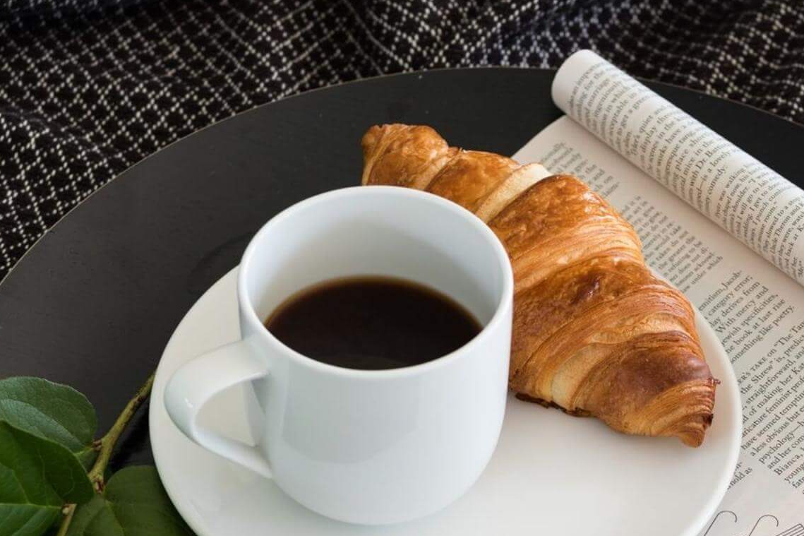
From the lens, the white coffee cup is about 57.9cm away.
The real-world width of the white coffee cup is close to 7.9cm.
The depth of the croissant is 66.0cm.
